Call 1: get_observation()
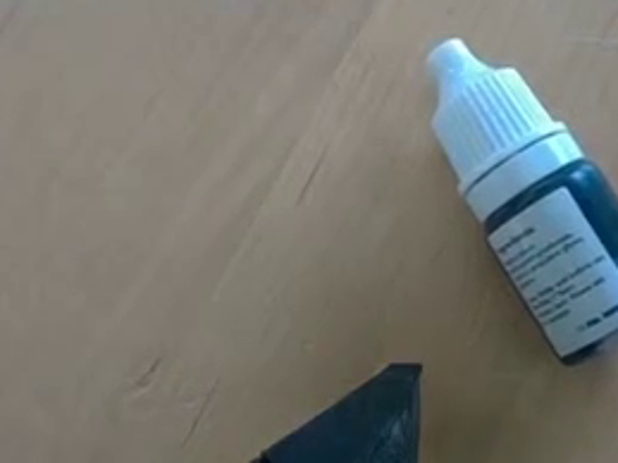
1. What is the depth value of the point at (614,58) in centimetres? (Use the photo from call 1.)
12.8 centimeters
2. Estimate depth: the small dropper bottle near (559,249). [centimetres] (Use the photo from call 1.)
10.6 centimeters
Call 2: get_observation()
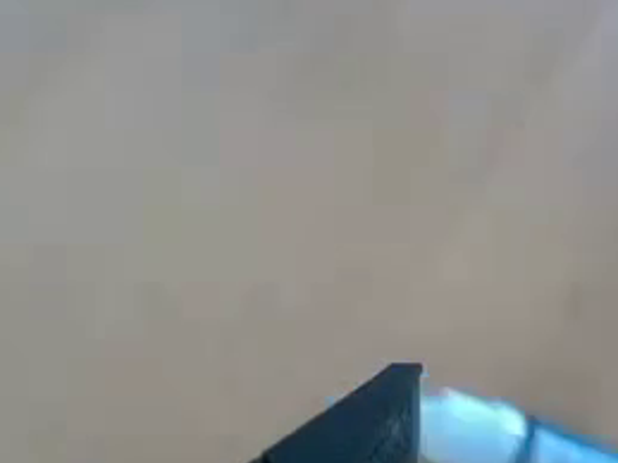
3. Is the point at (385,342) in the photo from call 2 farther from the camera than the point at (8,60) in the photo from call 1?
Yes
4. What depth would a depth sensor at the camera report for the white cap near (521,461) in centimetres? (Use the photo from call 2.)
15.0 centimeters
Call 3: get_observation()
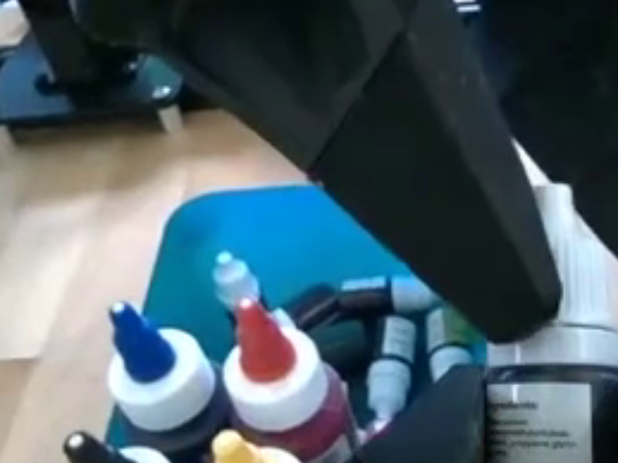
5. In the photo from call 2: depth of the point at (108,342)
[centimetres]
17.5 centimeters
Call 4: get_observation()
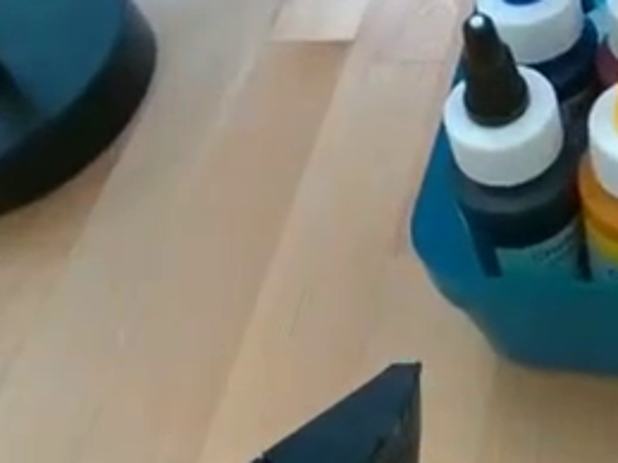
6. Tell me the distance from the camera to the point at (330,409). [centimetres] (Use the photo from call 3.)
22.4 centimeters
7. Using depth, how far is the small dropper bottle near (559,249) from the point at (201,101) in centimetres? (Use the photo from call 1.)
6.1 centimeters
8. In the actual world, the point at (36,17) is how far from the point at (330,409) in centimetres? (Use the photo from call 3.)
34.4 centimeters
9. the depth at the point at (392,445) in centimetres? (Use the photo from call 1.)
8.5 centimeters
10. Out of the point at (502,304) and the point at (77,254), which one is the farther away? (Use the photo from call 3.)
The point at (77,254)
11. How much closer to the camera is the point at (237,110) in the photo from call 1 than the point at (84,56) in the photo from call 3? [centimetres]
36.0 centimeters
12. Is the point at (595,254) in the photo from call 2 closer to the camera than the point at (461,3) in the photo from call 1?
No
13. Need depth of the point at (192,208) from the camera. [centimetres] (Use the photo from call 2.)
18.6 centimeters
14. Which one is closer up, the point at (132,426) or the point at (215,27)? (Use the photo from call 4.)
The point at (132,426)
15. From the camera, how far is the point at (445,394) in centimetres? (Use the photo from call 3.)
9.0 centimeters
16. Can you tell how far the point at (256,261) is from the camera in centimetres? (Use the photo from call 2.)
18.2 centimeters
